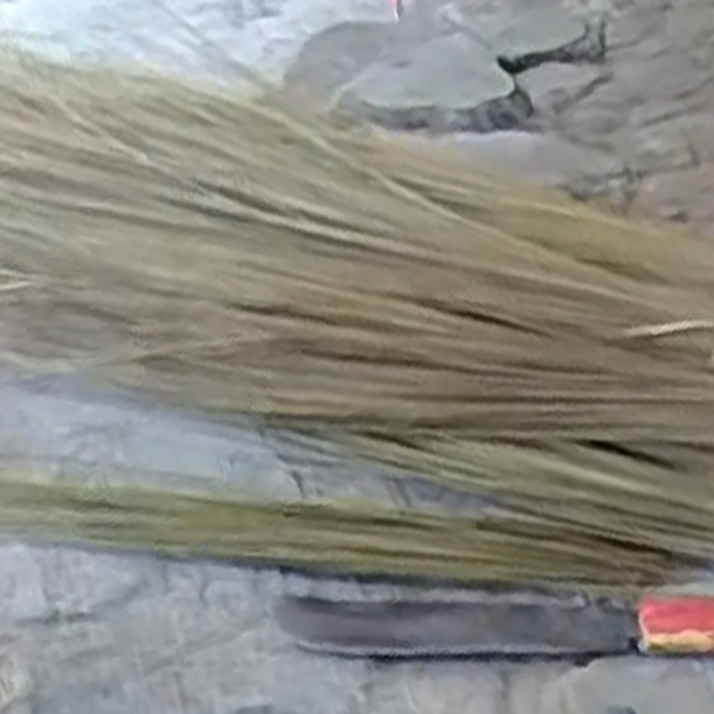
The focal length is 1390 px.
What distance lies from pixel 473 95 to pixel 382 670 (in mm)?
800

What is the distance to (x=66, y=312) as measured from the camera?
991 millimetres

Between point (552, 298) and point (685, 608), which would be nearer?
point (685, 608)

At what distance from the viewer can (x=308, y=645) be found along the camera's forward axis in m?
0.779

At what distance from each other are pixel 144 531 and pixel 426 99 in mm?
717

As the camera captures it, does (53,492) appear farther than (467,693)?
Yes

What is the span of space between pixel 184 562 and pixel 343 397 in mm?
154

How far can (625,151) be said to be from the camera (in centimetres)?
135.1

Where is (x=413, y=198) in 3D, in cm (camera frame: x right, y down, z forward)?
(4.6, -13.0, 114.9)

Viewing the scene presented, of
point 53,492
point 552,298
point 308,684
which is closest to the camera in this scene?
point 308,684

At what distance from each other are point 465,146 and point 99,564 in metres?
0.640

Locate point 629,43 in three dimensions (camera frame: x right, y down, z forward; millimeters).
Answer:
(320, -367, 1630)

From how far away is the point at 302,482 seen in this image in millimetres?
891

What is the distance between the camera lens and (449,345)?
0.896m

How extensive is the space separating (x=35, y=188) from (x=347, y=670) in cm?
52.8

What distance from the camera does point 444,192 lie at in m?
1.171

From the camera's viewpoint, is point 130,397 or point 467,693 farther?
point 130,397

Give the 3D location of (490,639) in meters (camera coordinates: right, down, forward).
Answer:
(0.077, 0.162, 0.791)

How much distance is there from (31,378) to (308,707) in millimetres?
344

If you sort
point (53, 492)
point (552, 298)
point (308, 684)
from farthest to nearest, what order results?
point (552, 298), point (53, 492), point (308, 684)

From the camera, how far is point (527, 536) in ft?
2.784

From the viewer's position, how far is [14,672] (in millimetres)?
736

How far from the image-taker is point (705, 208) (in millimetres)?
1224
